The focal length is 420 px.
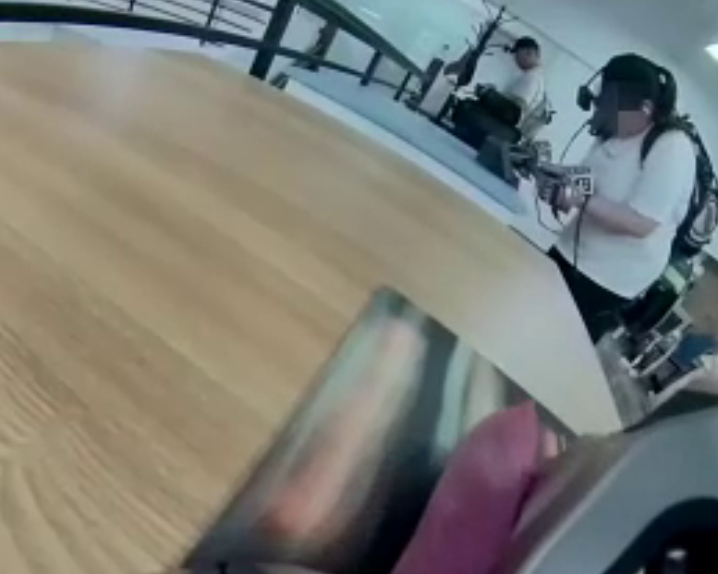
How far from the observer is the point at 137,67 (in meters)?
0.465

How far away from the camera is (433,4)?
479.1 cm

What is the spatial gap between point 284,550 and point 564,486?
0.084 metres

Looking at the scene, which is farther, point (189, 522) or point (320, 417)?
point (320, 417)

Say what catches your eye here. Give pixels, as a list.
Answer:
- person (627, 187)

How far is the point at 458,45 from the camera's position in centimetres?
490.8

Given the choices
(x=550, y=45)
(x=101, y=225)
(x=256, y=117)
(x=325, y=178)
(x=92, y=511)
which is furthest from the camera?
(x=550, y=45)

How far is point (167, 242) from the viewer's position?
0.660 feet

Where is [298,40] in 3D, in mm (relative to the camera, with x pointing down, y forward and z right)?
(-2750, 4455, -520)

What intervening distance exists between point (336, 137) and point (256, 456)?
0.564 m

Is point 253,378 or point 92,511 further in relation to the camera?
point 253,378

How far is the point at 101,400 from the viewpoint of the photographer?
0.113 meters

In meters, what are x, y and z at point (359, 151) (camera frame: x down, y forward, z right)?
(-0.194, 0.614, 0.005)

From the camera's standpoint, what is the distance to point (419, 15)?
190.94 inches

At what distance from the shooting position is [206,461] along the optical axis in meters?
0.120

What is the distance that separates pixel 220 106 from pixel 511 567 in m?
0.508

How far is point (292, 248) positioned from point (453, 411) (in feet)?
0.446

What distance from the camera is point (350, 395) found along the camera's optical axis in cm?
18.5
